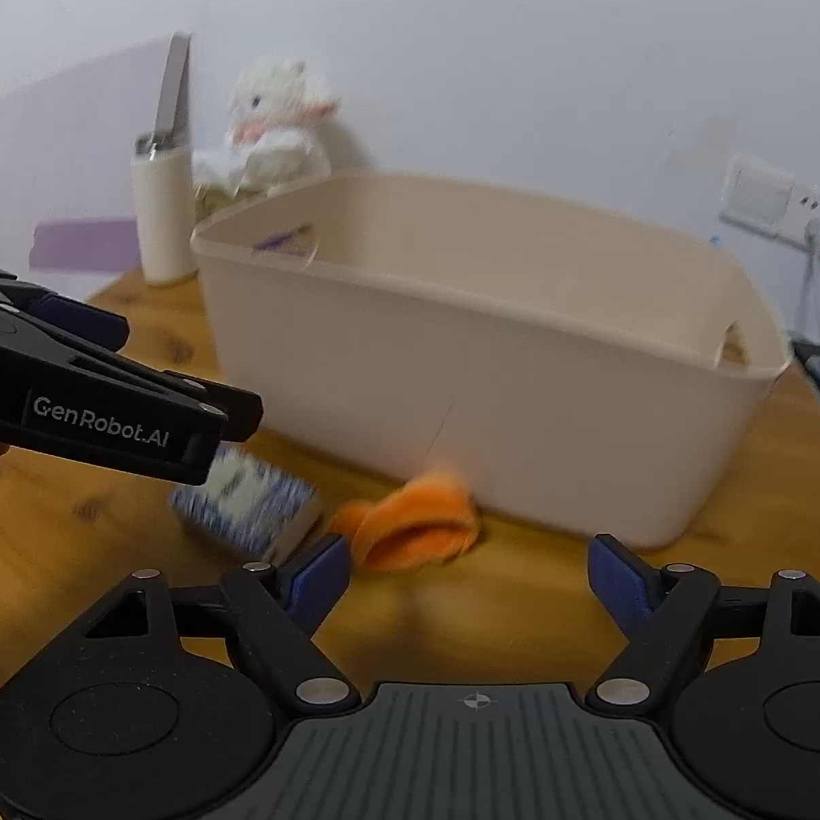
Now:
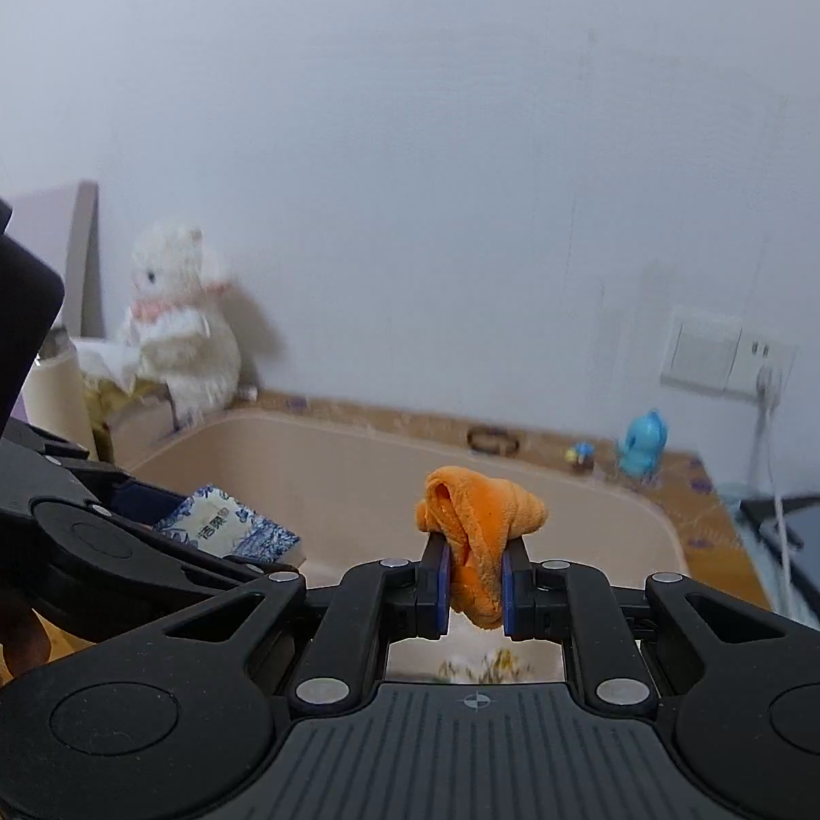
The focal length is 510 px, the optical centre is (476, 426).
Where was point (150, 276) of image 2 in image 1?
[255, 100]
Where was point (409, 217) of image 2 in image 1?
[499, 58]
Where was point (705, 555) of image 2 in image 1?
hidden
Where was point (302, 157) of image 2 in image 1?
[400, 6]
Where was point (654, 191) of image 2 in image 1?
[718, 53]
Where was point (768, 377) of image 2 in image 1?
[816, 227]
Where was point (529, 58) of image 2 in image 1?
out of view
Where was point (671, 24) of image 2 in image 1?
out of view
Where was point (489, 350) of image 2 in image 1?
[567, 176]
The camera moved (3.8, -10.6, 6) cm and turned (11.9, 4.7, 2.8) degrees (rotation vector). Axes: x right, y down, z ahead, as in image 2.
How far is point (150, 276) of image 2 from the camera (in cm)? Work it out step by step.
Match in image 1: (255, 100)
Lens distortion: too large to triangulate
Depth by eye ≈ 46.8 cm
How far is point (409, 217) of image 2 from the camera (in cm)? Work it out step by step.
Match in image 1: (499, 58)
Lens distortion: too large to triangulate
Depth by eye ≈ 53.4 cm
